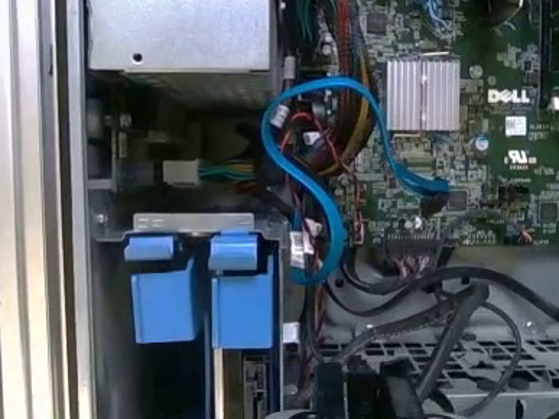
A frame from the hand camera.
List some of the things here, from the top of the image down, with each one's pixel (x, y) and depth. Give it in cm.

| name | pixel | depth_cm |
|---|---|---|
| silver heatsink | [422, 94] | 34.2 |
| black cable | [263, 194] | 30.6 |
| black cable | [474, 216] | 35.7 |
| black cable | [383, 286] | 34.8 |

